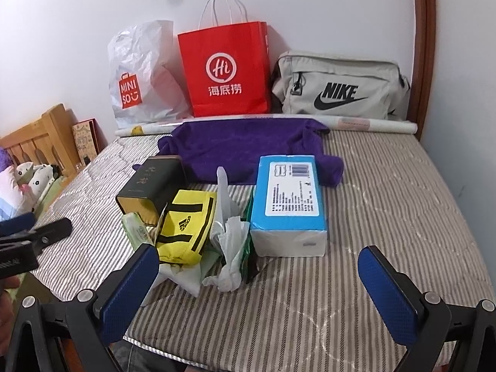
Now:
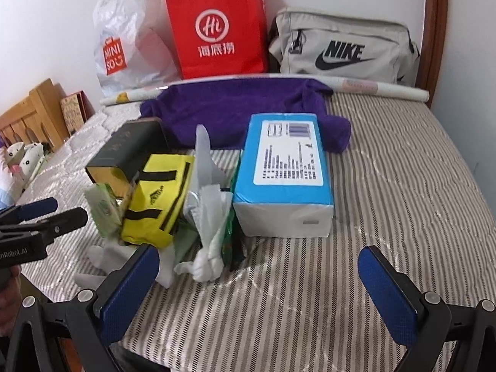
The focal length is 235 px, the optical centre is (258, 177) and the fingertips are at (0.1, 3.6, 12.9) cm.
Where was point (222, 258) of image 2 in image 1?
[240, 273]
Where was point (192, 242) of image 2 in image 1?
[214, 261]
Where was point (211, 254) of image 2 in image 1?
[232, 270]
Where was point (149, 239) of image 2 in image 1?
[182, 258]
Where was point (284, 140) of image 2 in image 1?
[288, 179]
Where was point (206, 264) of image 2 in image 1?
[228, 278]
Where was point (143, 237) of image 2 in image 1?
[177, 257]
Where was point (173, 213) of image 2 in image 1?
[202, 238]
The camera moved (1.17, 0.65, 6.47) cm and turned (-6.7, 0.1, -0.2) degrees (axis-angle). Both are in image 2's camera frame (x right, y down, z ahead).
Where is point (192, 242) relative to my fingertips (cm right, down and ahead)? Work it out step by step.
Match in image 1: (214, 261)
Lens distortion: small
Without the rotation = (214, 261) rotated by (6.7, -0.1, 0.2) degrees = (215, 231)
Disparity in x = 215 - 192 = 23 px
Pixels from centre = 215 - 258 = -43 px
Depth = (focal length · move right - pixels from centre · move ahead) / disparity = (235 · 1.17 - (-43) · 6.47) / 23 = (274.95 - (-278.21)) / 23 = 553.16 / 23 = 24.1 cm
Right of the camera ≈ -7.2 cm
Down from the camera ≈ 7.0 cm
From the fingertips = (right, down, depth) - fingertips = (-7.2, 7.0, 24.1) - (0.1, 3.6, 12.9) = (-7.3, 3.4, 11.2) cm
Between the fingers? no
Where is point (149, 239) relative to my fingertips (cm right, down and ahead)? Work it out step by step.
Match in image 1: (182, 258)
Lens distortion: too large to triangulate
Depth by eye ≈ 19.1 cm
Right of the camera ≈ -9.9 cm
Down from the camera ≈ 5.6 cm
From the fingertips = (right, down, depth) - fingertips = (-9.9, 5.6, 19.1) - (0.1, 3.6, 12.9) = (-10.0, 2.0, 6.2) cm
Between the fingers? no
